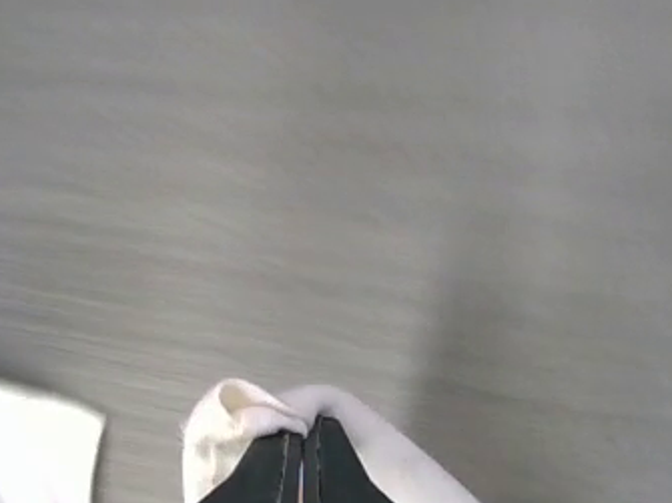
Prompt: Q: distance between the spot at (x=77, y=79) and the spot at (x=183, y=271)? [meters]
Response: 0.100

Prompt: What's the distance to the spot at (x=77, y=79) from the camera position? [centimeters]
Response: 35.8

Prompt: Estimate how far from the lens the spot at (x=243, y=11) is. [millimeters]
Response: 333

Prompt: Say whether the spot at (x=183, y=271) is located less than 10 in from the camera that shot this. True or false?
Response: false

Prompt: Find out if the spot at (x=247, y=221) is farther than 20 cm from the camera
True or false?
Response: true

